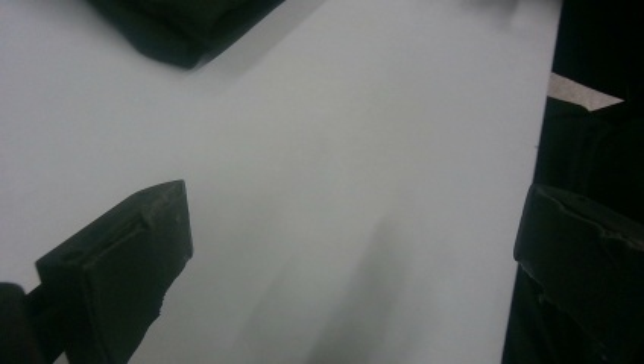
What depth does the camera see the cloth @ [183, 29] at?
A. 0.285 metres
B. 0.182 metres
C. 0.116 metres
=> B
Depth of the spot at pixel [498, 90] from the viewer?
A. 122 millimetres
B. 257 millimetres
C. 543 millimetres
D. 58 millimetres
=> B
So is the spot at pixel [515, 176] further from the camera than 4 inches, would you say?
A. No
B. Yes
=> B
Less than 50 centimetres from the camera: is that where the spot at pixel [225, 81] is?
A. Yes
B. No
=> A
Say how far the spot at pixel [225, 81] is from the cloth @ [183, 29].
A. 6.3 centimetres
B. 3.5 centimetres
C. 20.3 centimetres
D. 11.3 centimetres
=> B
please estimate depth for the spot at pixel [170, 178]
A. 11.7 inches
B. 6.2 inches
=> B
